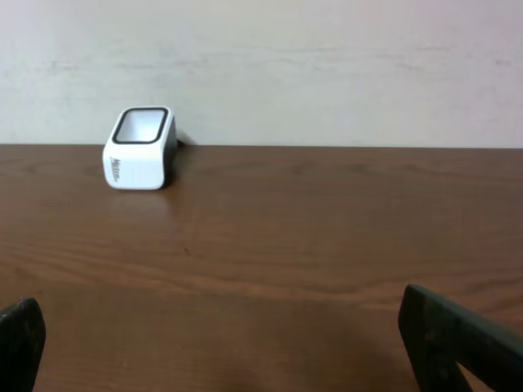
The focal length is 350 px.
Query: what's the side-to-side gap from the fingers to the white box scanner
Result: 9.8 cm to the left
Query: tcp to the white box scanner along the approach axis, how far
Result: ~39.4 cm
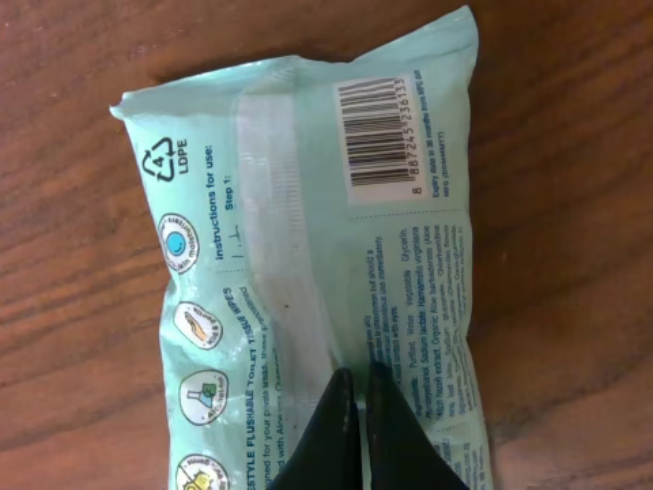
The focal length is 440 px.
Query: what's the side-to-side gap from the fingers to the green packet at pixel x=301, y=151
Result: 1.0 cm to the left
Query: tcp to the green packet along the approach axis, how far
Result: ~1.6 cm
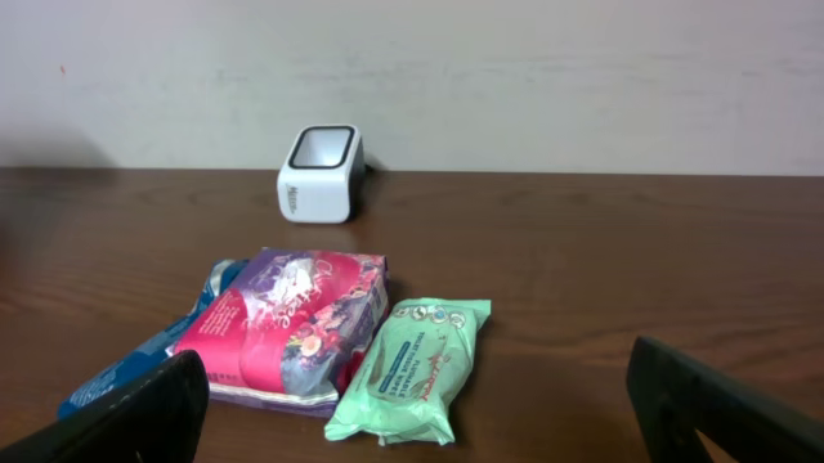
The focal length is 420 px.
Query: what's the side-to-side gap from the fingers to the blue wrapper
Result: 18.5 cm to the left
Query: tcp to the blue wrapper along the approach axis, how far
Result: ~15.5 cm
